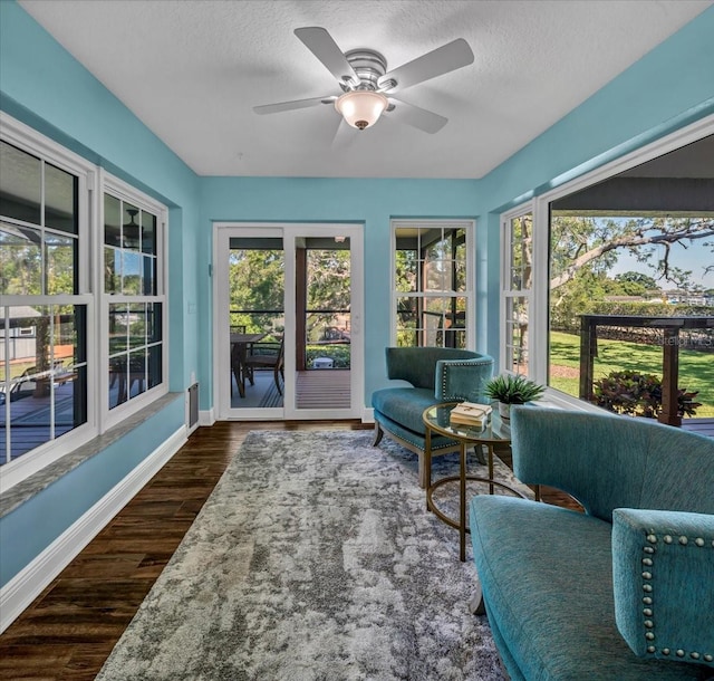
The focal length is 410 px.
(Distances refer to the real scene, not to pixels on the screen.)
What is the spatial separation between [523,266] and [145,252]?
318 centimetres

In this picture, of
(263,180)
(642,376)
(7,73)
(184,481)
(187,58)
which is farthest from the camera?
(263,180)

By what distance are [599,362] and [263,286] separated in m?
3.07

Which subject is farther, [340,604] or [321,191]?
[321,191]

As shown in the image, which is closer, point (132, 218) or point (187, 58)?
point (187, 58)

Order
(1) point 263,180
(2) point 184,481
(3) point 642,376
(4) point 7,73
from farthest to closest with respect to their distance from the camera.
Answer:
(1) point 263,180 → (2) point 184,481 → (3) point 642,376 → (4) point 7,73

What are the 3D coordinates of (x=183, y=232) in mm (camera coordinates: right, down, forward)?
(-1535, -953, 3629)

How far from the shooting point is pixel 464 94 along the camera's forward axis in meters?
2.39

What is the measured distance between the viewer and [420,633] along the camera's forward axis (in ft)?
5.01

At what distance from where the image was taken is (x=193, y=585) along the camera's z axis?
1.77m

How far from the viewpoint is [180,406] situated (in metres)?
3.56

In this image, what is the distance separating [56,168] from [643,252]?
10.7 feet

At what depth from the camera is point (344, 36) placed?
1.85 meters

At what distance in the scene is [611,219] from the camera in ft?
8.48

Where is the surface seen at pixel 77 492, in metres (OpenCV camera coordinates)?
(-1.42, 0.77, 2.08)

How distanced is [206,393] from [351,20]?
3406 mm

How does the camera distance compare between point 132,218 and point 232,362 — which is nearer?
point 132,218

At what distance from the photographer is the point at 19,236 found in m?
1.90

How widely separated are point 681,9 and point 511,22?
26.3 inches

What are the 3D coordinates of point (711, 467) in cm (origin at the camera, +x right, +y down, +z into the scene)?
(106, 38, 123)

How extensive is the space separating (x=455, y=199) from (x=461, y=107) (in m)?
1.57

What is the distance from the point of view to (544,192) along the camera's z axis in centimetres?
318

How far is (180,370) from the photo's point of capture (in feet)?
12.0
